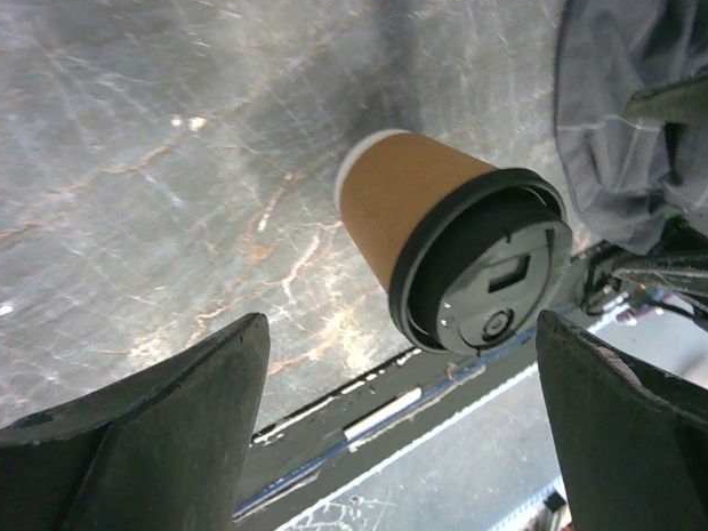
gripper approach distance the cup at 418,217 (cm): 5.3
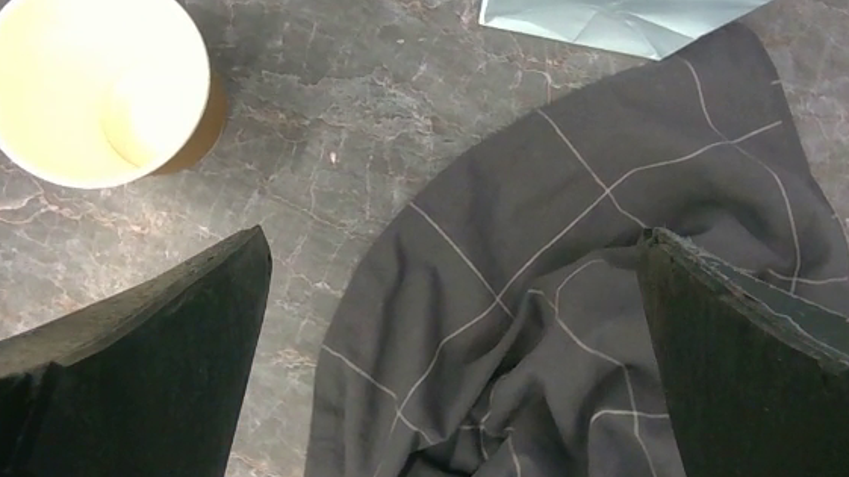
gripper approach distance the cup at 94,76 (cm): 15.5
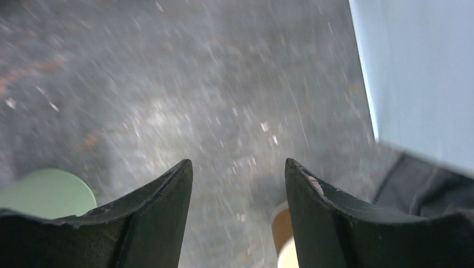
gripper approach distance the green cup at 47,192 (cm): 4.3
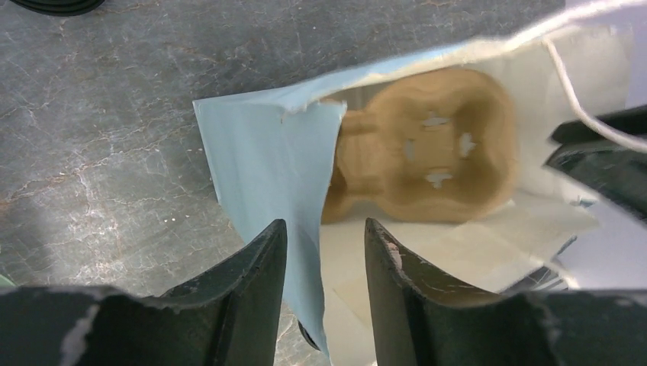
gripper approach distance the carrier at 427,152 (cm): 8.7
